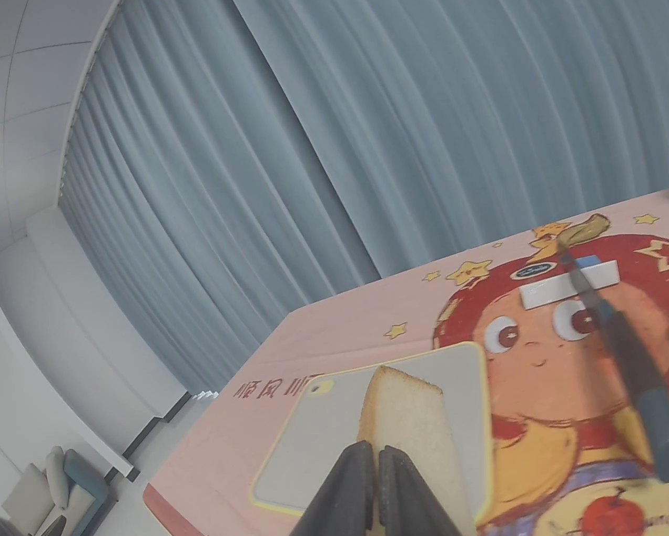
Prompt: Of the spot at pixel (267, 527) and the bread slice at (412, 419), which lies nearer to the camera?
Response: The bread slice at (412, 419).

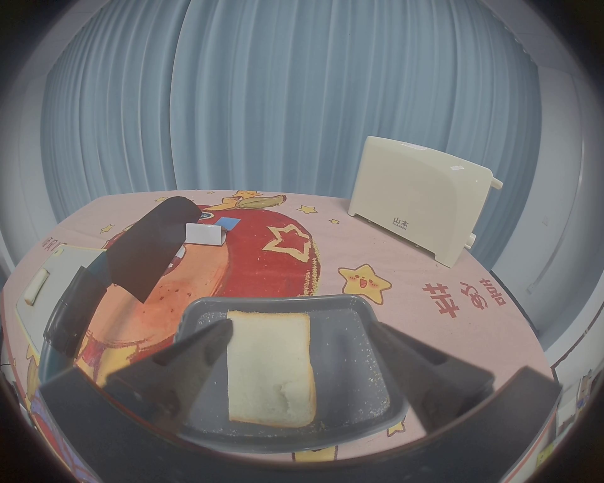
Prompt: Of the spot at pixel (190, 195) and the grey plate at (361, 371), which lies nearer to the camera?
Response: The grey plate at (361, 371).

